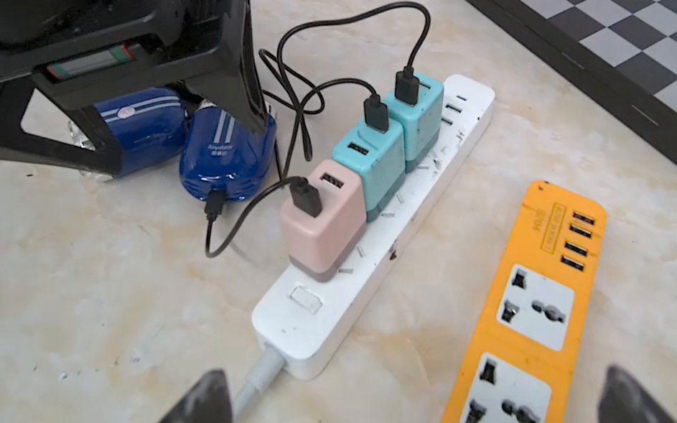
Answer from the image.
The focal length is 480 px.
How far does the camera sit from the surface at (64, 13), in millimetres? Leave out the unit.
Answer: 168
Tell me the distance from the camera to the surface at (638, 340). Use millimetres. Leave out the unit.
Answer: 263
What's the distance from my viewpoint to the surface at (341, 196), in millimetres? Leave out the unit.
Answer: 243
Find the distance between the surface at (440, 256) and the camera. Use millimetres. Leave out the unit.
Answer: 303
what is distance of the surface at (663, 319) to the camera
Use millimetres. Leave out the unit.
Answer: 267
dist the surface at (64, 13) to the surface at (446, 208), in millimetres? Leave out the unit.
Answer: 233
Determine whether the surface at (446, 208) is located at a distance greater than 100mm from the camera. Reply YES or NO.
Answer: YES
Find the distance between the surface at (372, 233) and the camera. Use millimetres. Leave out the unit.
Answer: 285
